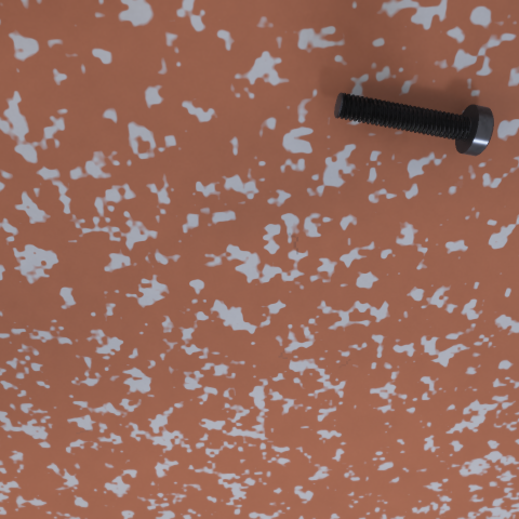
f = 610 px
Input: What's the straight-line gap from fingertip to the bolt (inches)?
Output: 3.0 inches
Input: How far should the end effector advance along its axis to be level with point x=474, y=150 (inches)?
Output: 2.1 inches
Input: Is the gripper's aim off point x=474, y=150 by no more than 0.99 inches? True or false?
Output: false
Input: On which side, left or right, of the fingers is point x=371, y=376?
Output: right
